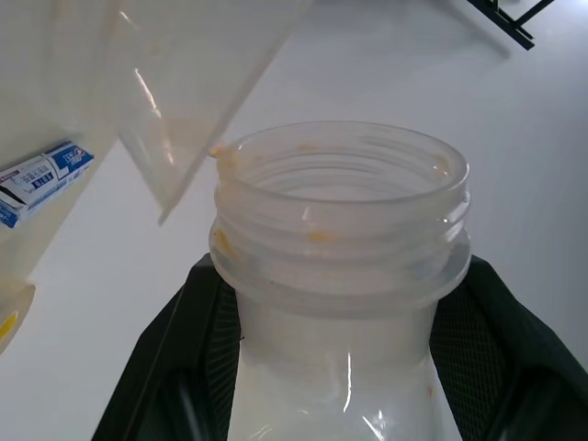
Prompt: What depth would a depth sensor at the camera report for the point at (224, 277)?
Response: 0.074 m.

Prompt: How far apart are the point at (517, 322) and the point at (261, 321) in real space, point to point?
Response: 0.048 m.

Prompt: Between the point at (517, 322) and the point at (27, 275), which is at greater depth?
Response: The point at (27, 275).

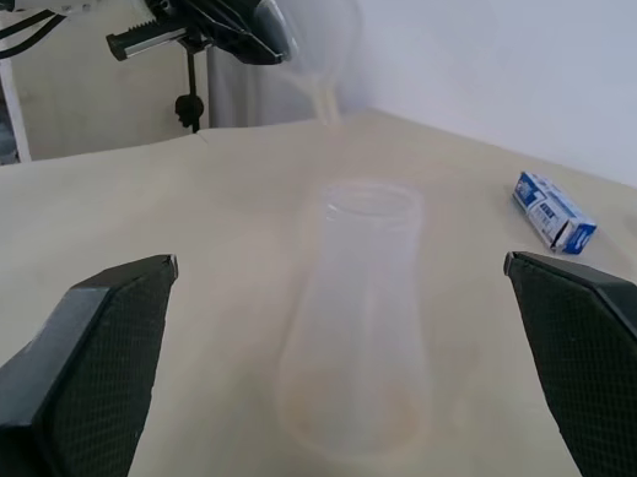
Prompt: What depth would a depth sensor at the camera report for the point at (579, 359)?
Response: 0.075 m.

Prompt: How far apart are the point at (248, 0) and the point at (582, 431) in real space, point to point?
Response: 0.285 m.

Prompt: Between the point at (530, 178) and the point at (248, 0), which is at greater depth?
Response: The point at (530, 178).

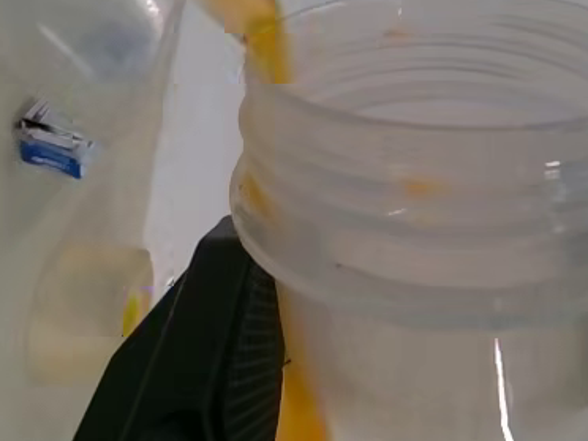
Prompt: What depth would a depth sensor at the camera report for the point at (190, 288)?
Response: 0.073 m.

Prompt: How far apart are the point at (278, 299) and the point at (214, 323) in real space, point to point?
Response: 0.013 m.

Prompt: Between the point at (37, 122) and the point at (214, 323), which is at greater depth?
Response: The point at (37, 122).

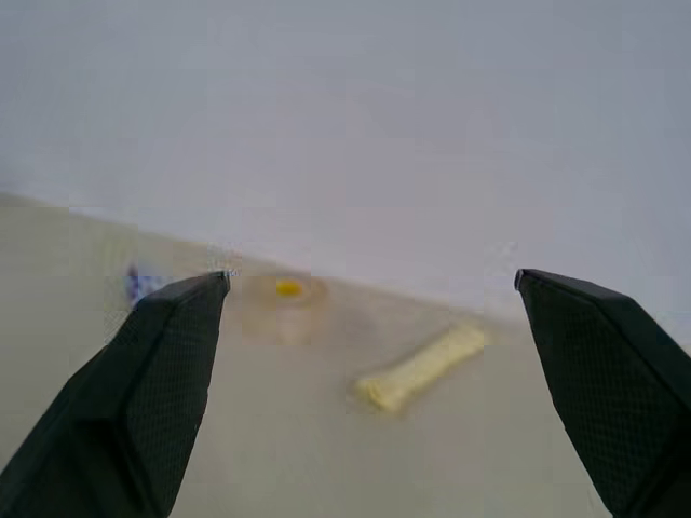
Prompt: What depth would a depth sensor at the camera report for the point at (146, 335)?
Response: 0.067 m.

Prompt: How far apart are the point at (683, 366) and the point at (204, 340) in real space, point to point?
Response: 0.082 m.

